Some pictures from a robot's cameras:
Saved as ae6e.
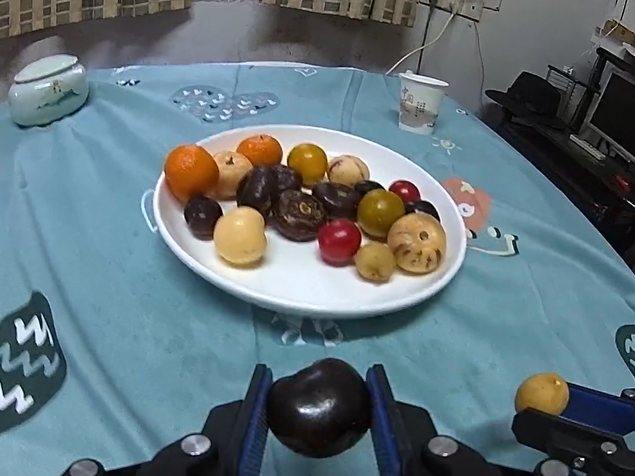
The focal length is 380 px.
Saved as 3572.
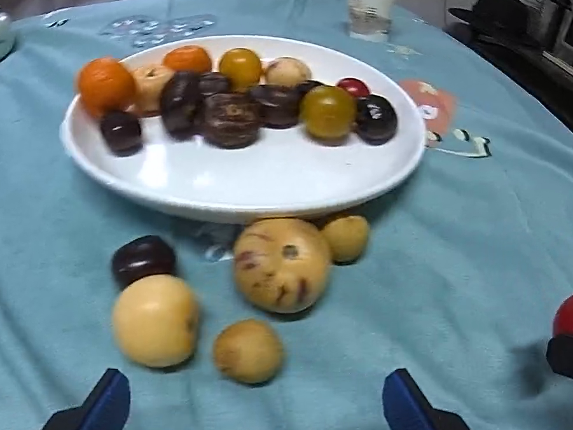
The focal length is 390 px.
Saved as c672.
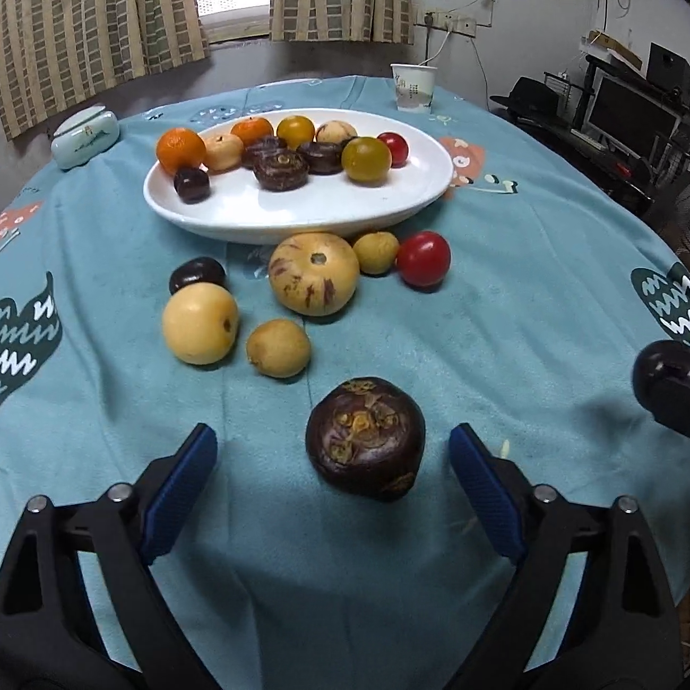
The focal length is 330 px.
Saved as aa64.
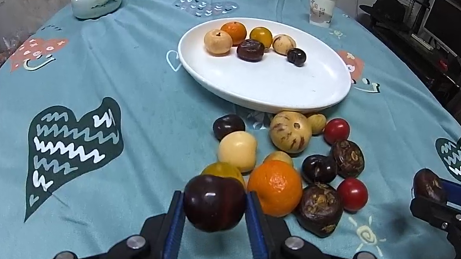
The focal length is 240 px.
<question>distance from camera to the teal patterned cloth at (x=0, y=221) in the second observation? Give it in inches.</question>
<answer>8.4 inches</answer>
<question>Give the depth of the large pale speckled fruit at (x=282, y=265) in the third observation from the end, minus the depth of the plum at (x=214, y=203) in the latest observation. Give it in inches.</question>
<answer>2.4 inches</answer>
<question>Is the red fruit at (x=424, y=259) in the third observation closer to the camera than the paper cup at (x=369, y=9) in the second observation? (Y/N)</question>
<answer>Y</answer>
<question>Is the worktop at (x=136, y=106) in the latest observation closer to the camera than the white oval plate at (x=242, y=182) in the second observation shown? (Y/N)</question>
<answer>N</answer>
